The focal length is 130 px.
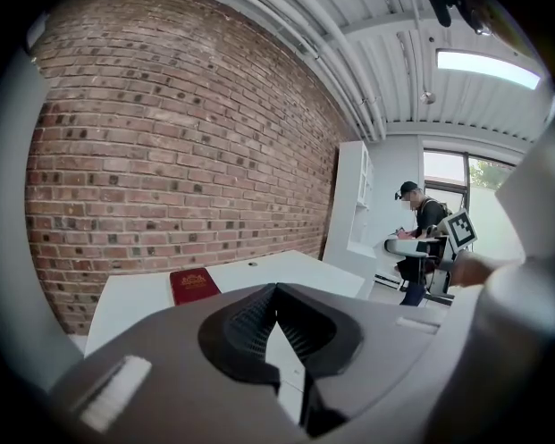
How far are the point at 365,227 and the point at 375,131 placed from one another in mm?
1697

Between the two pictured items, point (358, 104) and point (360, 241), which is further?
point (360, 241)

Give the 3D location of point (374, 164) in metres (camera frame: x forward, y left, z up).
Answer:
(2.096, -1.811, 1.070)

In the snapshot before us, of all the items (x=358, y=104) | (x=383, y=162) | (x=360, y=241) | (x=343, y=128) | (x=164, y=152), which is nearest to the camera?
(x=164, y=152)

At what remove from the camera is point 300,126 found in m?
0.941

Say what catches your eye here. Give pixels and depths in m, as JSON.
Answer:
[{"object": "brick wall", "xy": [172, 154], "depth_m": 0.451}]

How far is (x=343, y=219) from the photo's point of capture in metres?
1.343

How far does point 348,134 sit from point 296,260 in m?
1.990

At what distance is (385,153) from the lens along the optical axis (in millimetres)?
1942

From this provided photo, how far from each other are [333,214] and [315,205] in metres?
0.287

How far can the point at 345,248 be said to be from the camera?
133.0 centimetres

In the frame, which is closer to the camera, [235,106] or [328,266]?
[235,106]

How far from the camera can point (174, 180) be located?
48.4 cm

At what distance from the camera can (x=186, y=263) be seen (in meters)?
0.583

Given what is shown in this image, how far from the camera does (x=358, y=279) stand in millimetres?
757

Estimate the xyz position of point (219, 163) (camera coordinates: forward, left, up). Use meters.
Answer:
(0.604, 0.287, 0.291)

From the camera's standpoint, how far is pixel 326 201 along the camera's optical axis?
144.8cm

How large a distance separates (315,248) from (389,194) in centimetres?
179.9
